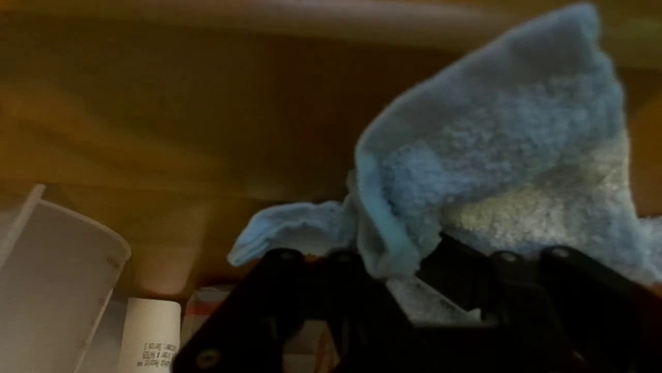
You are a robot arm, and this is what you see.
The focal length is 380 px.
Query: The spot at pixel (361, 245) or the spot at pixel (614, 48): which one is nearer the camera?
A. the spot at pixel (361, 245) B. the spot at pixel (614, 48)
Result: B. the spot at pixel (614, 48)
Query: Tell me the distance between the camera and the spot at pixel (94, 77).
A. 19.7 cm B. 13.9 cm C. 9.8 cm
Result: C. 9.8 cm
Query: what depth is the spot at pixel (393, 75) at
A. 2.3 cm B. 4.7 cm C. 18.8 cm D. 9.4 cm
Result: D. 9.4 cm
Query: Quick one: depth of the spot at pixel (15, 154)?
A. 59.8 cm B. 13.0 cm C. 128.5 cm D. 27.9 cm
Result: B. 13.0 cm
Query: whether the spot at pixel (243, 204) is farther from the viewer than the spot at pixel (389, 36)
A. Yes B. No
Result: A. Yes
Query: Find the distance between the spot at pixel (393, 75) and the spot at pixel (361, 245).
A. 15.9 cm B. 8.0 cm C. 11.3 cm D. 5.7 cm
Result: D. 5.7 cm
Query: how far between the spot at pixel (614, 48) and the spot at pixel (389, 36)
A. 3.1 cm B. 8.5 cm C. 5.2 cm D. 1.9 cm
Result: C. 5.2 cm
